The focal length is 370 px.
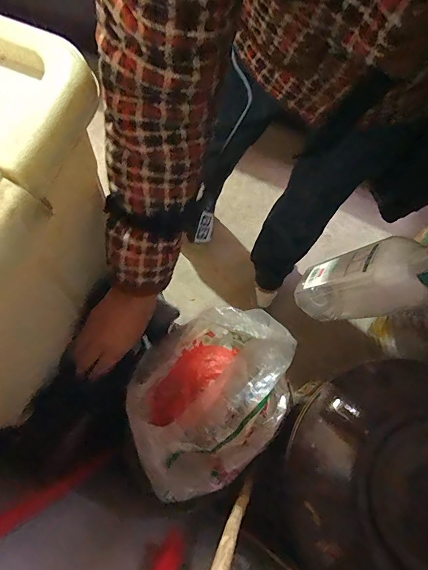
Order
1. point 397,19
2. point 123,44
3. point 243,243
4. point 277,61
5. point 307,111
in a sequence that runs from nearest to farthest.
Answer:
point 397,19 → point 123,44 → point 277,61 → point 307,111 → point 243,243

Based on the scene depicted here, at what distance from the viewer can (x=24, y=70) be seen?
0.30 meters

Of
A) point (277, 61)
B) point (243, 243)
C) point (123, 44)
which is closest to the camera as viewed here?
point (123, 44)

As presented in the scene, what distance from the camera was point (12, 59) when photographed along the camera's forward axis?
305 millimetres

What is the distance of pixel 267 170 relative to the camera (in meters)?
1.27

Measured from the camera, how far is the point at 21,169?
0.26m

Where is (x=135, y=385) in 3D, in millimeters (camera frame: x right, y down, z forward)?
(-107, 137, 501)

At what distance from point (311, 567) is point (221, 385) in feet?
0.98

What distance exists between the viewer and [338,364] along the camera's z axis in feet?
3.18

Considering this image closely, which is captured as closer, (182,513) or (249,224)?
(182,513)

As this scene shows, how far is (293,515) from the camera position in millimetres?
610

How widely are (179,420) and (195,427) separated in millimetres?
30

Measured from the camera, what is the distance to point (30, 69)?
0.30 metres

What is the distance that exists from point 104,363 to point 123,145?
27.4 centimetres

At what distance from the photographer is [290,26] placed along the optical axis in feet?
1.33

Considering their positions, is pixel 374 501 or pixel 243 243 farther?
pixel 243 243

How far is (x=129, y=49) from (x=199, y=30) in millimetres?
64

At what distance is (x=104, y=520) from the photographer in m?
0.54

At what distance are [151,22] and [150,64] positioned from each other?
0.04 m

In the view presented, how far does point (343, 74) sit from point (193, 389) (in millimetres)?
561

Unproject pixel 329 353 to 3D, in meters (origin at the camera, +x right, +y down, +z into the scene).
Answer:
(0.312, 0.186, 0.995)

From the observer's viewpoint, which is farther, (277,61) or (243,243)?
(243,243)

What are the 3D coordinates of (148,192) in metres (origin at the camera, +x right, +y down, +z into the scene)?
(-0.066, -0.094, 0.372)
